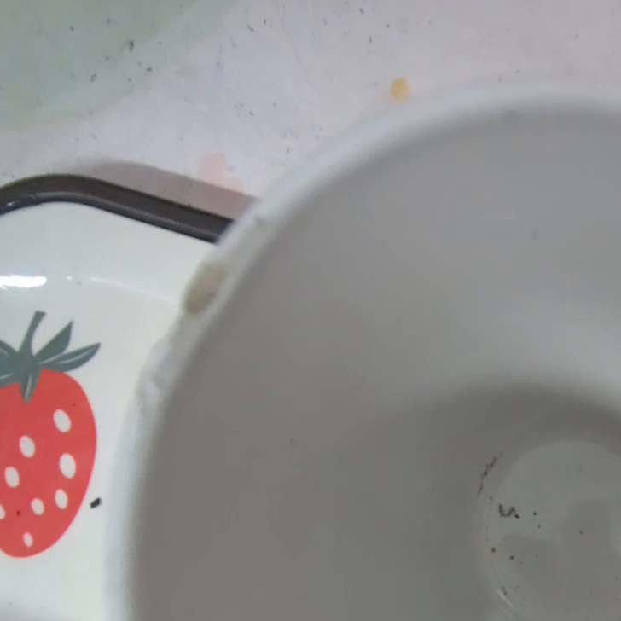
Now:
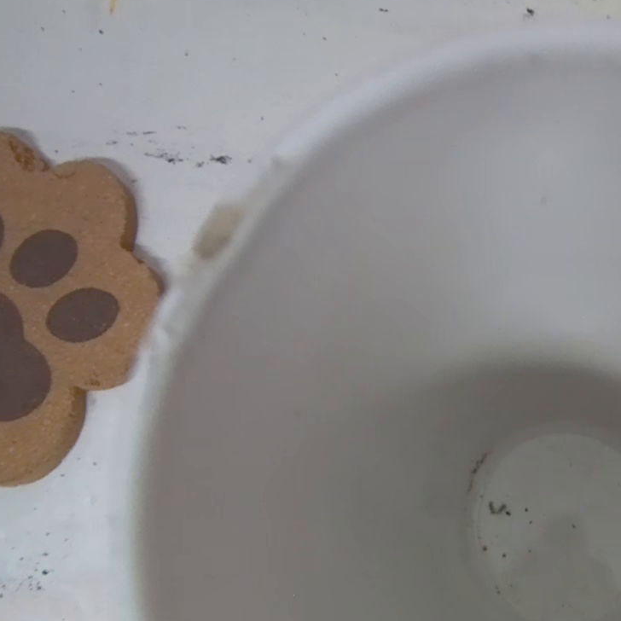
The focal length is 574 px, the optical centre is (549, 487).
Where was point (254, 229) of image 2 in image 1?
moved
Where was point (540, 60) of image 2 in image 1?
moved
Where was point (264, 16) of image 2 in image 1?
out of view
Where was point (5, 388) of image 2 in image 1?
out of view
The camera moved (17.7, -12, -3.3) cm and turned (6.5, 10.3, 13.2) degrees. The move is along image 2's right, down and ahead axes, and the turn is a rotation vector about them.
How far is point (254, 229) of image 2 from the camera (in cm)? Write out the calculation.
In image 1: it moved, so can't triangulate
Depth by eye ≈ 5.2 cm
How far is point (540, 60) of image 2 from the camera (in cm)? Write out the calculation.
In image 1: it moved, so can't triangulate
Depth by eye ≈ 5.1 cm
